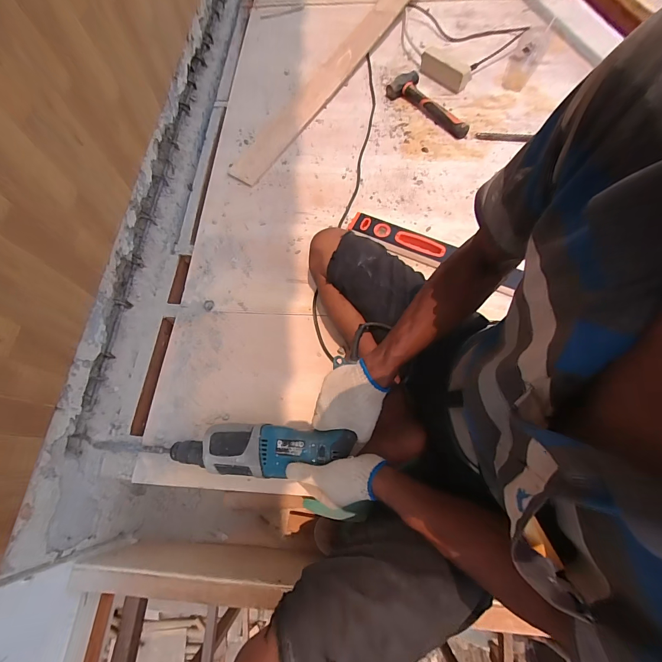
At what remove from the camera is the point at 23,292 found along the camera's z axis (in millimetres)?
492

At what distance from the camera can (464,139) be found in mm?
948

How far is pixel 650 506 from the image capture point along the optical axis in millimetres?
157

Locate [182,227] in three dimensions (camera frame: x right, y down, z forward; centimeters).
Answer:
(-38.5, -26.8, 88.6)

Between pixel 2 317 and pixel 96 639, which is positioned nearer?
pixel 2 317

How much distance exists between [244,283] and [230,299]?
0.052 meters

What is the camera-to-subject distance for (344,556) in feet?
1.458

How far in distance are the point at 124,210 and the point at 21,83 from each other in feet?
0.839

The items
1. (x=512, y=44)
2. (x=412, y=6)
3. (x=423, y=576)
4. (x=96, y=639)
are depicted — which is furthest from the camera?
(x=412, y=6)

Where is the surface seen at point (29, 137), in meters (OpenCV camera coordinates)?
(-0.421, -0.271, 0.477)

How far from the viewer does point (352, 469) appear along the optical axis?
1.684ft

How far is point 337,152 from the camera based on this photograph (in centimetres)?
97.6

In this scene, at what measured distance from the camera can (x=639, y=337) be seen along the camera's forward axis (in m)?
0.198

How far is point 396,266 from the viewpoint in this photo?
68.5cm

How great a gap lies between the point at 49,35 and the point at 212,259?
45.1 centimetres

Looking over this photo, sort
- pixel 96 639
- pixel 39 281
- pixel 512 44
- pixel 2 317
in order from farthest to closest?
pixel 512 44
pixel 96 639
pixel 39 281
pixel 2 317

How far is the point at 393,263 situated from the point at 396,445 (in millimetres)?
348

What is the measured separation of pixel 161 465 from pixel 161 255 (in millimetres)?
501

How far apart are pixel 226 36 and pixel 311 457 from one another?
135.2cm

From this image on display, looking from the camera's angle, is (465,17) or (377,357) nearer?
(377,357)

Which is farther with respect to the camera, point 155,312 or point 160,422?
point 155,312

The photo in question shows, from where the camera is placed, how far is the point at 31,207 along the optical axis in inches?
19.26

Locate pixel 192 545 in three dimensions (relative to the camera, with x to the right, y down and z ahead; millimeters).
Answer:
(-323, 502, 796)
